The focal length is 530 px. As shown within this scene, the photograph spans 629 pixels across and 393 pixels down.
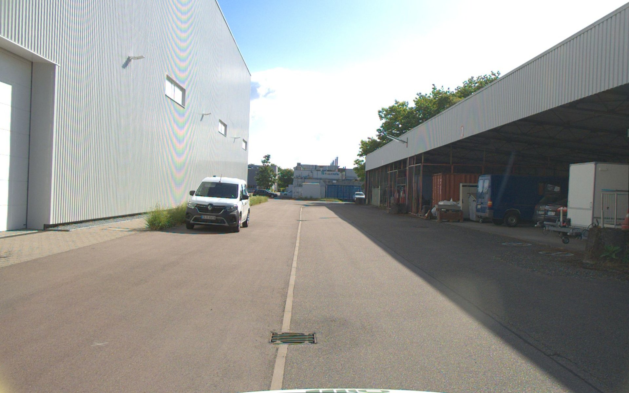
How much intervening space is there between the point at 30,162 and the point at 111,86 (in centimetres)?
502

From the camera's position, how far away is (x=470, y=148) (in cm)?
4179

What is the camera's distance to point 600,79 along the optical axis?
43.2 feet

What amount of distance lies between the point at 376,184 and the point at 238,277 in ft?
157

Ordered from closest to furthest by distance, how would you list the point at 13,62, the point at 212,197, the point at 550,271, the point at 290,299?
the point at 290,299 → the point at 550,271 → the point at 13,62 → the point at 212,197

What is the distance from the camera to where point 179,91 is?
2931cm

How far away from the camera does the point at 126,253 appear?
37.1ft

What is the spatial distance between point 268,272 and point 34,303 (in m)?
4.38

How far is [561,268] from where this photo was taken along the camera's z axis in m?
10.6

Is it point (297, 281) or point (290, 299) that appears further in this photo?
point (297, 281)

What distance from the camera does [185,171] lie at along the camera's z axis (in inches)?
1216

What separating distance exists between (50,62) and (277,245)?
304 inches

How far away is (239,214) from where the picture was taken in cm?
1790

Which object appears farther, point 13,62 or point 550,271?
point 13,62

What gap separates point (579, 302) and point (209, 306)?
5054 mm

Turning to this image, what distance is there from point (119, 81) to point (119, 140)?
2.10m

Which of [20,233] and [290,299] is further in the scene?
[20,233]

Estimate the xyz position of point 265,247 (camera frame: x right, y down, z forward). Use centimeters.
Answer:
(-144, 139, 1412)

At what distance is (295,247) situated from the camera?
14544 mm

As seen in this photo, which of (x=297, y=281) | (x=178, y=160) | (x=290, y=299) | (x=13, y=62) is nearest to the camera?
(x=290, y=299)

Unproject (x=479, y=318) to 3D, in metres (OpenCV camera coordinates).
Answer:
(1.96, 1.46, 6.49)

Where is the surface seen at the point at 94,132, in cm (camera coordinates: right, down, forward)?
(-739, -189, 1734)

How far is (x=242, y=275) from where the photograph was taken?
9658mm
